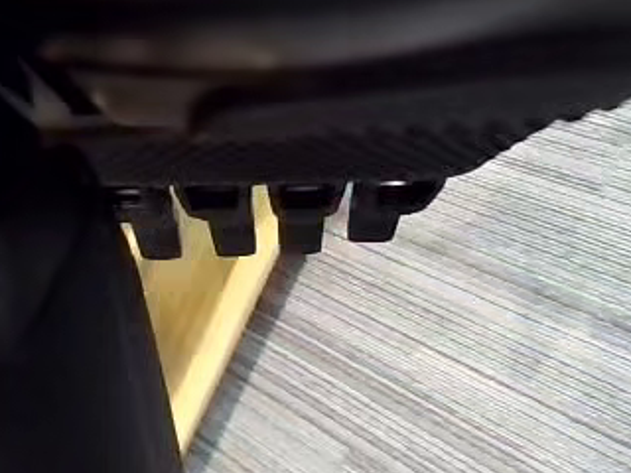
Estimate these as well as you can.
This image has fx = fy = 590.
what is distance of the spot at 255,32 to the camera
approx. 4.6 centimeters
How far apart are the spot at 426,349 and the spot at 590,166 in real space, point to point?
approx. 21.3 centimeters
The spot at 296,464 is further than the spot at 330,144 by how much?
approx. 54.7 centimeters
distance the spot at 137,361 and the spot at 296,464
approx. 59.8 centimeters
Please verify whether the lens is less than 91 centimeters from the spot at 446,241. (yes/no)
yes
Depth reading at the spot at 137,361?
approx. 5.7 centimeters
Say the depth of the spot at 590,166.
approx. 57.1 centimeters
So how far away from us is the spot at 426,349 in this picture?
approx. 58.6 centimeters
